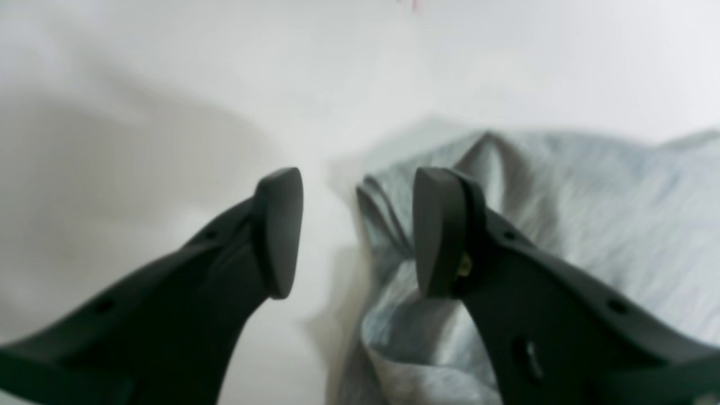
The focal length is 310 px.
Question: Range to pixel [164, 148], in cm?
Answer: 12.7 centimeters or so.

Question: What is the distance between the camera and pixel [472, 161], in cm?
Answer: About 15.8 centimeters from the camera.

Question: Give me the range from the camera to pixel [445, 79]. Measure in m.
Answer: That's 0.169 meters.

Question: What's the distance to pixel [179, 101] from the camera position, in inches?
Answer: The camera is 5.1 inches from pixel [179, 101].

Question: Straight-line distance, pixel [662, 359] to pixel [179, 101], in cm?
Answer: About 16.5 centimeters, straight-line.

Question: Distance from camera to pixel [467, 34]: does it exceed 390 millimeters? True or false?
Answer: False

